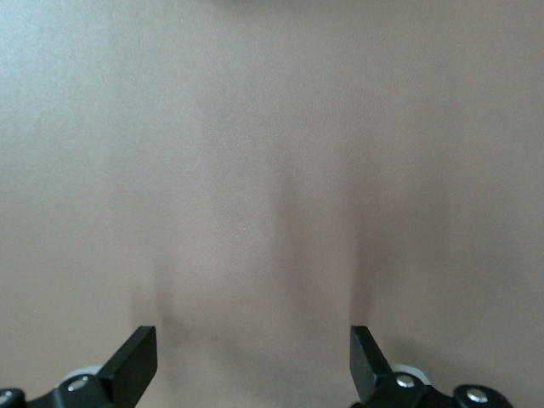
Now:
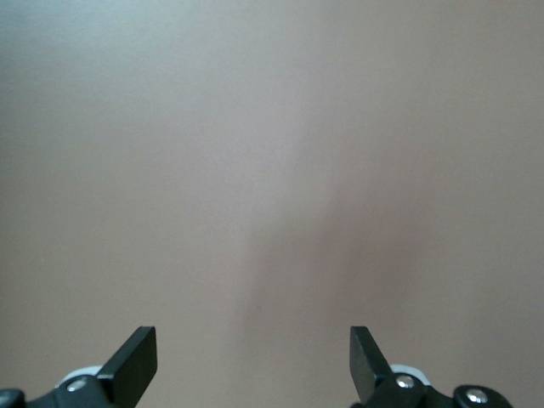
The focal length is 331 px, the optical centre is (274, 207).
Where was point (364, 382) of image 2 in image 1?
on the gripper
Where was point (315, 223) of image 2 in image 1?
[255, 131]
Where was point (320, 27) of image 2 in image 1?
out of view
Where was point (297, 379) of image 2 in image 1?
out of view
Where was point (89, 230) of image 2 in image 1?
out of view
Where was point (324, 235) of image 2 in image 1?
[283, 150]
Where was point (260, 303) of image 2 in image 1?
[213, 332]
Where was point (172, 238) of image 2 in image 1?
[5, 271]
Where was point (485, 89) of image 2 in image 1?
out of view
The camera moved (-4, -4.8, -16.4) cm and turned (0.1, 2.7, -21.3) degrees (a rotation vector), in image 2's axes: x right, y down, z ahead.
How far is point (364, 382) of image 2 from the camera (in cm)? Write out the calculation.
Match in image 1: it moves with the camera, so can't triangulate
Estimated depth ~ 12.4 cm
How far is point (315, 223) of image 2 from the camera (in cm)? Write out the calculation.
Match in image 1: (255, 131)
Lens distortion: small
Corrected for the turn = (255, 131) rotated by (-0.1, -2.7, 21.3) degrees = (269, 127)
Shift in y = 127 - 223 = -96 px
Pixels from centre = 127 - 207 = -80 px
Depth = (focal length * move down - pixels from centre * move ahead) / shift = (331 * (-4.8) - (-80) * (-16.4)) / (-96) = (-1588.8 - 1312) / (-96) = -2900.8 / (-96) = 30.2 cm
